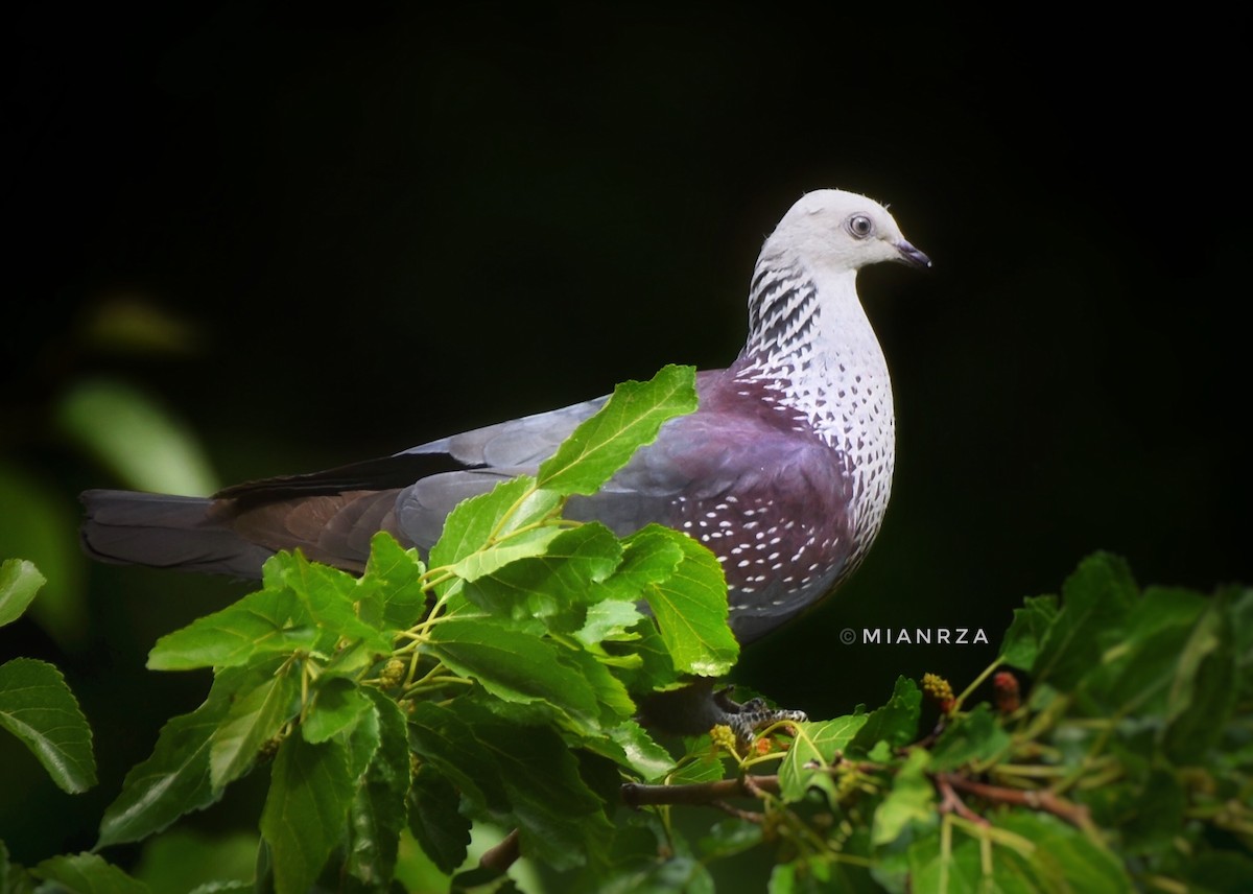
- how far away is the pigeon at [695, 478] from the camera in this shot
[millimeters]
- 740 millimeters
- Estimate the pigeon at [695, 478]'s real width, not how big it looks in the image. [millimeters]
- 111 millimeters
